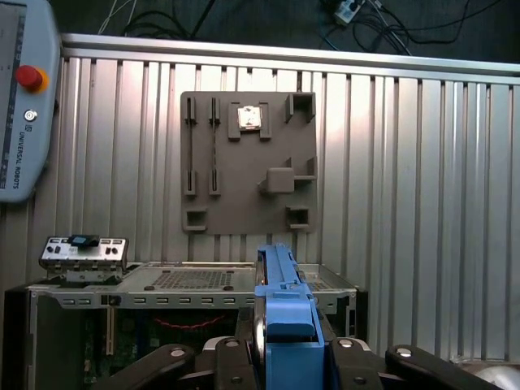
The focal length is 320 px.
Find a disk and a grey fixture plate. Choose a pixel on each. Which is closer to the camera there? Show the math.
Disk: at (284, 312), depth ≈ 12.0 cm
Grey fixture plate: at (244, 162), depth ≈ 49.0 cm
Depths: 12.0 < 49.0
Closer to the camera: disk
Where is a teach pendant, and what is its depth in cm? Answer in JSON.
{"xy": [24, 97], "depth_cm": 44.4}
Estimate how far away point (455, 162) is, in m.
0.523
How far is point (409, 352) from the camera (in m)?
0.107
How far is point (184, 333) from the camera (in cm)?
46.5
